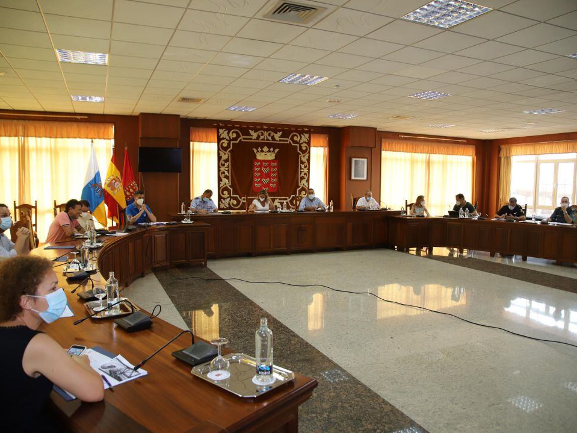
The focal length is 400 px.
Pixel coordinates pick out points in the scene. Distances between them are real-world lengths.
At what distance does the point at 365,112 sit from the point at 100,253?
252 inches

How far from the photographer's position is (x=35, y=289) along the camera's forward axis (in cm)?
145

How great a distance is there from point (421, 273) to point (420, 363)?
3.65 m

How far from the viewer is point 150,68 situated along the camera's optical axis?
5454 mm

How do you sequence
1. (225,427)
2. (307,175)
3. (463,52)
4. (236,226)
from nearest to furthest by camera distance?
(225,427) → (463,52) → (236,226) → (307,175)

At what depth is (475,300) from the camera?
17.2ft

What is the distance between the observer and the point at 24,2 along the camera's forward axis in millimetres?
3468

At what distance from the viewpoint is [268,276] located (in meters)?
6.59

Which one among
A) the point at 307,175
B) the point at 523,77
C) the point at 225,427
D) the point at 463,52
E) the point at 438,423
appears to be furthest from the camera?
the point at 307,175

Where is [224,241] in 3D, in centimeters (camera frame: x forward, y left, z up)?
(804, 127, -50)

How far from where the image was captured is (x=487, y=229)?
864cm

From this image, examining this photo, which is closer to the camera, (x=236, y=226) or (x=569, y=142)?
(x=236, y=226)

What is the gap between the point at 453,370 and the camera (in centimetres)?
326

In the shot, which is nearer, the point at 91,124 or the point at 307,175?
the point at 91,124

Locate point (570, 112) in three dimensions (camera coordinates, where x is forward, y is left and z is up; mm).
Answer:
(8166, -5848, 2149)

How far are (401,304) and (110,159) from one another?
7.53 metres

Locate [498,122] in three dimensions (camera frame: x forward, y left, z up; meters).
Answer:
(9.69, -5.15, 2.30)

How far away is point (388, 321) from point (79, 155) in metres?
8.06

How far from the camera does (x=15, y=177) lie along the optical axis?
8.91 m

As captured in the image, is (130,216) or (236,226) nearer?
(130,216)

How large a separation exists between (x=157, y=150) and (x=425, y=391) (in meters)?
7.85

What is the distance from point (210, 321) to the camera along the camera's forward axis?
4.40 m

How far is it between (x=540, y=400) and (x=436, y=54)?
147 inches
